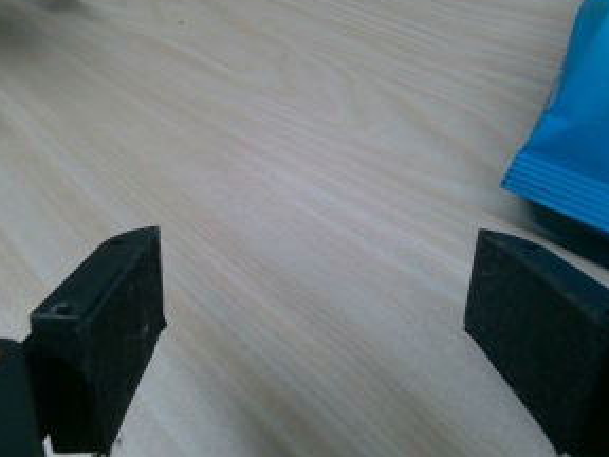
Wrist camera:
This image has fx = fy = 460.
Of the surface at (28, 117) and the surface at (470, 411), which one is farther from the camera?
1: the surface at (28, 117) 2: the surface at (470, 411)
1
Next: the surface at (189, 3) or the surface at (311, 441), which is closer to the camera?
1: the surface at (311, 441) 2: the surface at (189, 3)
1
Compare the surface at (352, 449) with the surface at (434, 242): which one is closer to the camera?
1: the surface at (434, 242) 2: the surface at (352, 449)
2
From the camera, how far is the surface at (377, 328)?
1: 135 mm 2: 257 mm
1
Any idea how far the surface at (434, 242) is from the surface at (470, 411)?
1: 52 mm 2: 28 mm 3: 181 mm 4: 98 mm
1
